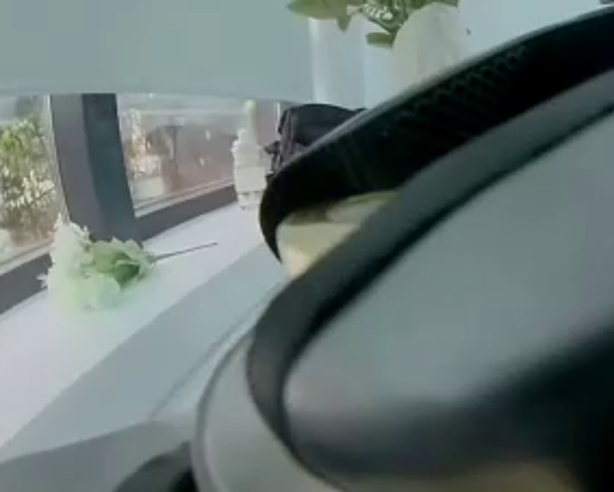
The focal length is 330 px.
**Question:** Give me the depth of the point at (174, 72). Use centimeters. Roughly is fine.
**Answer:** 71 cm.

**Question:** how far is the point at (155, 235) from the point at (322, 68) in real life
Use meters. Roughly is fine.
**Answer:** 0.89 m.

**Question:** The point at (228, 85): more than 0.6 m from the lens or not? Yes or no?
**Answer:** Yes.

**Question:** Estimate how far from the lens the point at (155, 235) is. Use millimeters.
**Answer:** 781 mm.

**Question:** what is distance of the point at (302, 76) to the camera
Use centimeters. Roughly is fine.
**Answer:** 117 cm.

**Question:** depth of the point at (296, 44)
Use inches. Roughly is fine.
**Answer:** 43 in.

